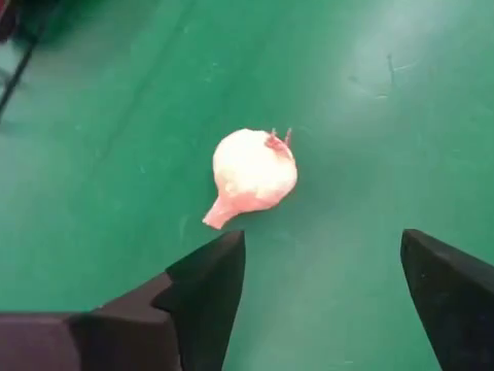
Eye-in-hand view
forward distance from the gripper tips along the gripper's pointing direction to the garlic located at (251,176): 54 mm.
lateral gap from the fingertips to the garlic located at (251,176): 32 mm left.
